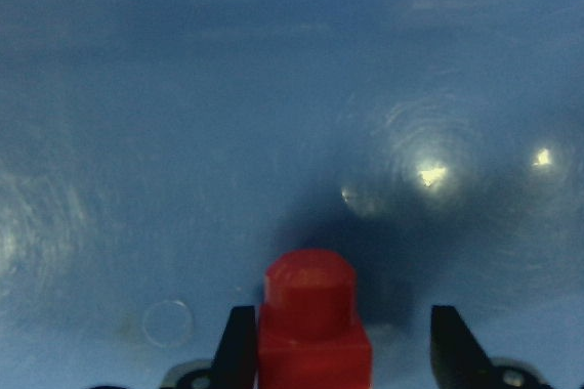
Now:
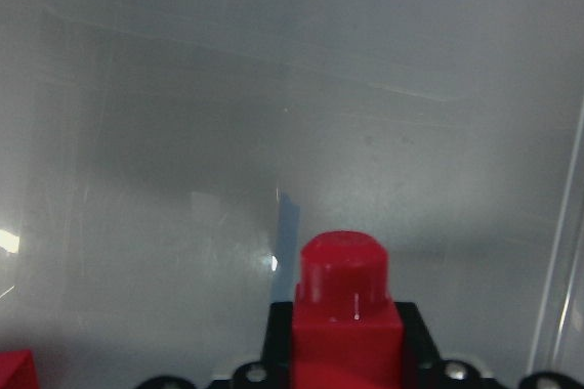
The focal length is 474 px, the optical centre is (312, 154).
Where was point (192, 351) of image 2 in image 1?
out of view
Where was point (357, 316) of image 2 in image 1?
moved
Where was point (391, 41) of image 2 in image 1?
out of view
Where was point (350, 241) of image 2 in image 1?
moved
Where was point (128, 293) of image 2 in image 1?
out of view
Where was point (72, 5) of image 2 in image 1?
out of view
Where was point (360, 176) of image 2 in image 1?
out of view
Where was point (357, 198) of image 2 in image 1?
out of view
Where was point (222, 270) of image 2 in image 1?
out of view
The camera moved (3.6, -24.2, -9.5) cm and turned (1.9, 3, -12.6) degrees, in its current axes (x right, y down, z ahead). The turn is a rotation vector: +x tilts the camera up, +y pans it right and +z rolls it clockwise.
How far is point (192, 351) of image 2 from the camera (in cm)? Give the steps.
Same point in image 1: out of view, so can't triangulate
Estimated depth: about 22.7 cm
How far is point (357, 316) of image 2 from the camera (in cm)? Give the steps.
Same point in image 1: it moved, so can't triangulate
Estimated depth: about 13.6 cm
